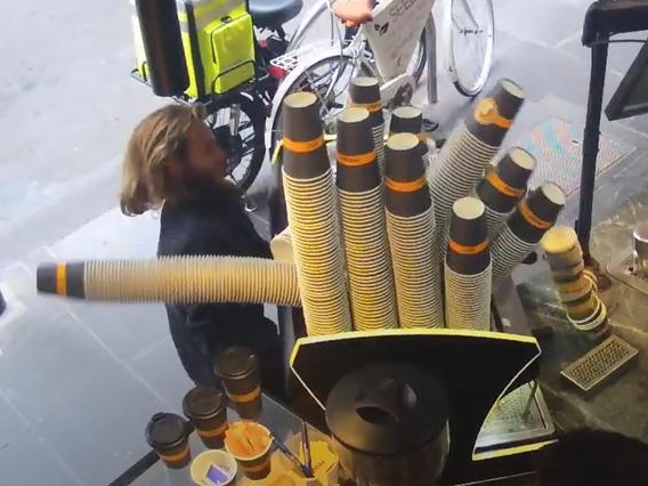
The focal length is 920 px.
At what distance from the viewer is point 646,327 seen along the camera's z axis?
2.03 metres

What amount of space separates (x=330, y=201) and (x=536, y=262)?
107 centimetres

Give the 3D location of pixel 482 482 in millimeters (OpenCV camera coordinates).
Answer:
(296, 448, 1726)

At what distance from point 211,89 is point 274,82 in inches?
15.7

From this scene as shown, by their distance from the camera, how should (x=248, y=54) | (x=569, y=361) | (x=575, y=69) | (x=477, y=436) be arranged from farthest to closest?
(x=575, y=69)
(x=248, y=54)
(x=569, y=361)
(x=477, y=436)

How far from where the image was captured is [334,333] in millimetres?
1450

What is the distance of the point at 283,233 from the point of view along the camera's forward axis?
1.73 metres

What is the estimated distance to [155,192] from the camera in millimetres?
2333

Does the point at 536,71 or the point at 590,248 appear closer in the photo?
the point at 590,248

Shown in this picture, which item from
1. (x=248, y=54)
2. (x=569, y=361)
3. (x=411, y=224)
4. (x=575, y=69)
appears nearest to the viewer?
(x=411, y=224)

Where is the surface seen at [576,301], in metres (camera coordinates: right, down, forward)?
(0.54, 0.13, 1.98)

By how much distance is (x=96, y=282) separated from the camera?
4.46 ft

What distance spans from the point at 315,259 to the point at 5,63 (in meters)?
4.55

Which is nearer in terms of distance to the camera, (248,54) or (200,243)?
(200,243)

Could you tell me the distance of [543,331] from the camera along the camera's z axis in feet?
6.63

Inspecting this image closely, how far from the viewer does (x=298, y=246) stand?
1.39m

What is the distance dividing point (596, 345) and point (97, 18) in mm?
4600

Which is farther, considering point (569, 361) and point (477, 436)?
point (569, 361)

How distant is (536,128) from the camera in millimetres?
4428

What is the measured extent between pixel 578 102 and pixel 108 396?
2.72 m

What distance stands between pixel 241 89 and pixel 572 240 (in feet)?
7.52

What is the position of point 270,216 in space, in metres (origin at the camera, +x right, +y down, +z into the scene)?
(-0.13, -0.06, 2.19)

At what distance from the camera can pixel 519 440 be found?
1697 mm
